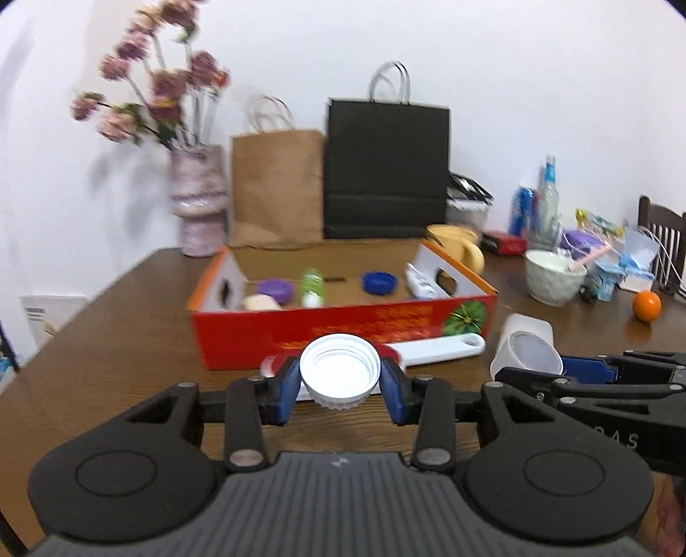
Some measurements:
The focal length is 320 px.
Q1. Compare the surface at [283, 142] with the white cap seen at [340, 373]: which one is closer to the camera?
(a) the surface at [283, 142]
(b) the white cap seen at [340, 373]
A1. b

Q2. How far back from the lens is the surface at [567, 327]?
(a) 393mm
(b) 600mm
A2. a

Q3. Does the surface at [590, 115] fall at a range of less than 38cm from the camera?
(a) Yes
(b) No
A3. b

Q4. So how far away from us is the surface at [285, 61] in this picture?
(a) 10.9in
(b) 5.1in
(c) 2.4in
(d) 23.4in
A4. d

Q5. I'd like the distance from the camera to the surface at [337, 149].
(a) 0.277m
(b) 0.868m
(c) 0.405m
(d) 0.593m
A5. d

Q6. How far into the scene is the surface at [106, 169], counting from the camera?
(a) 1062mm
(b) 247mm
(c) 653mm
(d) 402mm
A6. c

